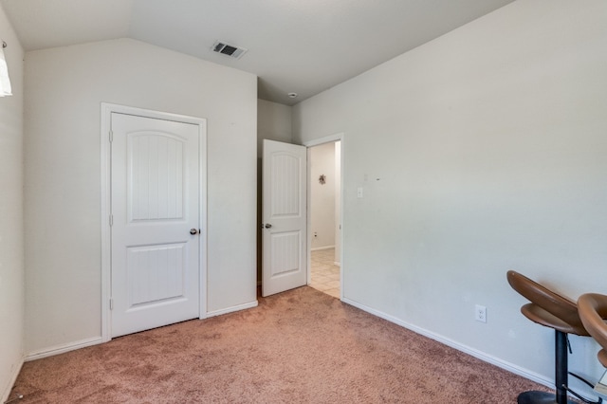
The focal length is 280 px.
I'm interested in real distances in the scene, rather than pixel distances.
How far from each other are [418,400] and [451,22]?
9.06ft

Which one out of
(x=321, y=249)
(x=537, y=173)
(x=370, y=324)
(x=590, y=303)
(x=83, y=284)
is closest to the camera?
(x=590, y=303)

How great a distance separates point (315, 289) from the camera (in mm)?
3926

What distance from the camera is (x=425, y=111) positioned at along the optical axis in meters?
2.61

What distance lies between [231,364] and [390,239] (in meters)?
1.82

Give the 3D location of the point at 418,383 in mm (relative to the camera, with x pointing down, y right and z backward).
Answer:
(1234, 783, -1934)

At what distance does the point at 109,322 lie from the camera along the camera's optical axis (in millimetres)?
2479

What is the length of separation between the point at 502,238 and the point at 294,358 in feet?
5.98

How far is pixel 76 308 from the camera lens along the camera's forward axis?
235 cm

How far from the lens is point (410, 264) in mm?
2723

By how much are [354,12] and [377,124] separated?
3.78 ft

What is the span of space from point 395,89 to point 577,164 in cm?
162

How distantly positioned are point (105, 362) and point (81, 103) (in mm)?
2071

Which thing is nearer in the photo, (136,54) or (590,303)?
(590,303)

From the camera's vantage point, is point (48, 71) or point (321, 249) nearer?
point (48, 71)

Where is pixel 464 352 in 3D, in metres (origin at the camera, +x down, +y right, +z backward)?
(1.23, 1.31, -2.32)

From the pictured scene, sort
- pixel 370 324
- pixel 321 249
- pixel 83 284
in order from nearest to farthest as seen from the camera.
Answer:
pixel 83 284
pixel 370 324
pixel 321 249

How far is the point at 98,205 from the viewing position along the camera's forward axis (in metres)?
2.43

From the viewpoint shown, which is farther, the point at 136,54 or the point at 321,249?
the point at 321,249

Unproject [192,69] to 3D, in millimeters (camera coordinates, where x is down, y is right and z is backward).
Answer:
(-1341, -1130, -2885)

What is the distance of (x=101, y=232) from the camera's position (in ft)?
8.00

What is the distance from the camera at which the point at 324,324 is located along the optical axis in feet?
9.30

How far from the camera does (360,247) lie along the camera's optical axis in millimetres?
3230
